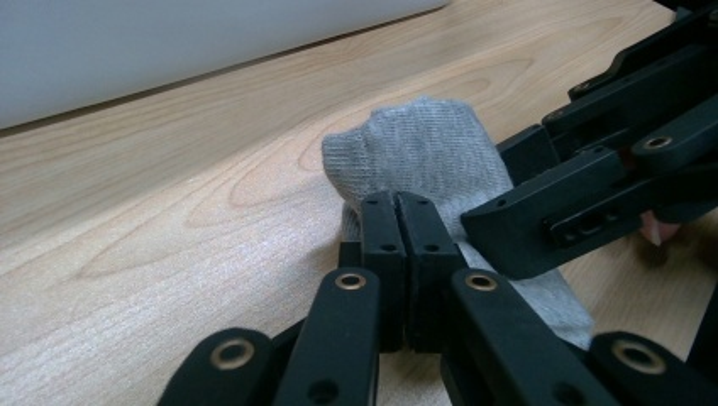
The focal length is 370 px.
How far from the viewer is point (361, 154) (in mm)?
91

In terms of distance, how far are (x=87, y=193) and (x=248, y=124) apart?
60 millimetres

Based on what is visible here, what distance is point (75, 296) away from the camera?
0.322 feet

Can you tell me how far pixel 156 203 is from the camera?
11.9 centimetres

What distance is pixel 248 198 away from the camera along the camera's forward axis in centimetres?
12.7

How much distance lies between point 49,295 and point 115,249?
1.9 cm

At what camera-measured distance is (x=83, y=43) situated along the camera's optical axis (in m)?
0.115

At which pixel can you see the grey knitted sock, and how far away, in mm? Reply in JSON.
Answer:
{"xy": [422, 151], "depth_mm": 95}

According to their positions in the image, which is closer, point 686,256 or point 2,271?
point 2,271

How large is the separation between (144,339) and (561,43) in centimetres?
29.0

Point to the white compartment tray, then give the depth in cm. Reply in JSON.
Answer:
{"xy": [170, 43], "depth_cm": 13.4}

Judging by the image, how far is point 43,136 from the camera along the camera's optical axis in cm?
12.5

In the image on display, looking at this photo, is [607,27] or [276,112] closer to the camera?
[276,112]

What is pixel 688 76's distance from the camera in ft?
0.350

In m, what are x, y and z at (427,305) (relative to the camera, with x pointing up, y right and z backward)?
(-0.021, 0.014, -0.076)

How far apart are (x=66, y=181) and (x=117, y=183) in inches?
0.58

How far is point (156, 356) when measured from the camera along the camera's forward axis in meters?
0.094

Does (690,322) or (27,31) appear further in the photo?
(690,322)

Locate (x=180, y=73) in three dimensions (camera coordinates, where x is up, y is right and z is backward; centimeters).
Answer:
(5.2, -7.2, -14.7)
